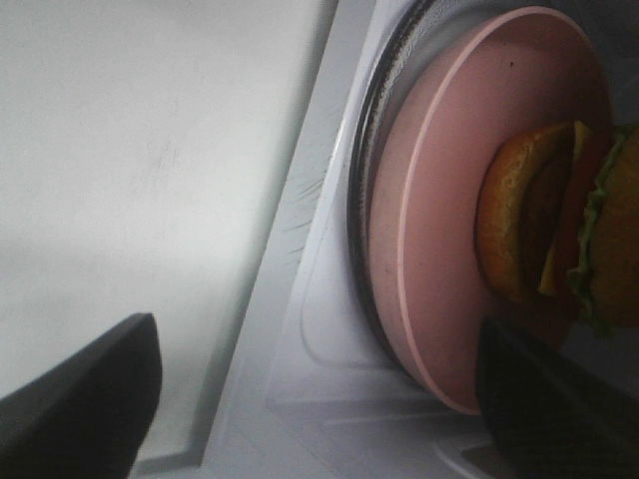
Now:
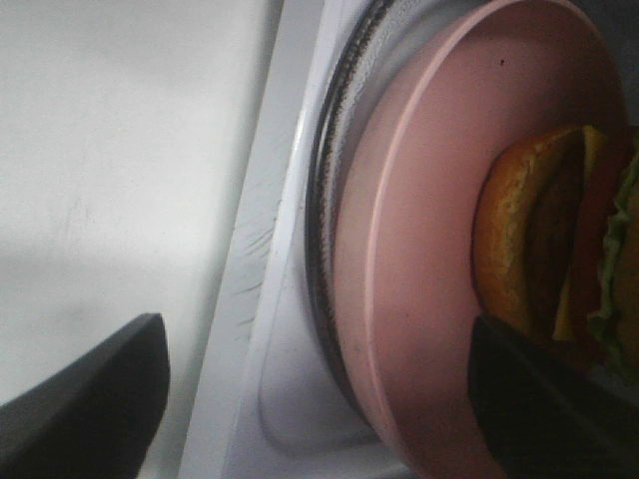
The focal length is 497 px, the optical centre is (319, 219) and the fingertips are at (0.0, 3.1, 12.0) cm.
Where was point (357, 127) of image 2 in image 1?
[394, 104]
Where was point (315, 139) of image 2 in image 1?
[362, 110]
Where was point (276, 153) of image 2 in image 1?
[327, 119]
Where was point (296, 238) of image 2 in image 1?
[340, 188]
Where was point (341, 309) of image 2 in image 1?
[373, 244]
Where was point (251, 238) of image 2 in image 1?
[302, 186]
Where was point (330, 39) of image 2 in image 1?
[379, 31]
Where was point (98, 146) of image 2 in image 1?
[186, 102]
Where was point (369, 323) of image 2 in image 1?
[400, 251]
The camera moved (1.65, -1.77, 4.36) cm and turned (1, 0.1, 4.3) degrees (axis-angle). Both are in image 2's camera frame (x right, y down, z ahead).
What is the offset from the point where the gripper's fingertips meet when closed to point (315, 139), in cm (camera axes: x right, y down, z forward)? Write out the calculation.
Match in image 1: (362, 110)
Lens distortion: small
Without the rotation = (362, 110) rotated by (-1, -0.1, -4.3) degrees = (353, 116)
Disparity in x = 353 - 315 = 38 px
Pixels from centre = 353 - 319 = 34 px
Depth = (focal length * move right - pixels from centre * move ahead) / disparity = (497 * 1.65 - 34 * 4.36) / 38 = (820.05 - 148.24) / 38 = 671.81 / 38 = 17.7 cm
Right of the camera = (x - centre x) * depth / focal length = (315 - 319) * 17.7 / 497 = -0.1 cm
Down from the camera = (y - centre y) * depth / focal length = (139 - 219) * 17.7 / 497 = -2.8 cm
From the fingertips = (right, down, depth) - fingertips = (-0.1, -2.8, 17.7) - (0.0, 3.1, 12.0) = (-0.1, -5.9, 5.7) cm
Between the fingers? no
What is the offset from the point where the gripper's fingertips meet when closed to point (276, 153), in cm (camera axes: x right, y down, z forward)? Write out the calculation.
Match in image 1: (327, 119)
Lens distortion: small
Without the rotation = (327, 119) rotated by (-1, -0.1, -4.3) degrees = (319, 128)
Disparity in x = 319 - 276 = 43 px
Pixels from centre = 319 - 319 = 0 px
Depth = (focal length * move right - pixels from centre * move ahead) / disparity = (497 * 1.65 - 0 * 4.36) / 43 = (820.05 - 0) / 43 = 820.05 / 43 = 19.1 cm
Right of the camera = (x - centre x) * depth / focal length = (276 - 319) * 19.1 / 497 = -1.7 cm
Down from the camera = (y - centre y) * depth / focal length = (153 - 219) * 19.1 / 497 = -2.5 cm
From the fingertips = (right, down, depth) - fingertips = (-1.7, -2.5, 19.1) - (0.0, 3.1, 12.0) = (-1.7, -5.6, 7.1) cm
Between the fingers? no
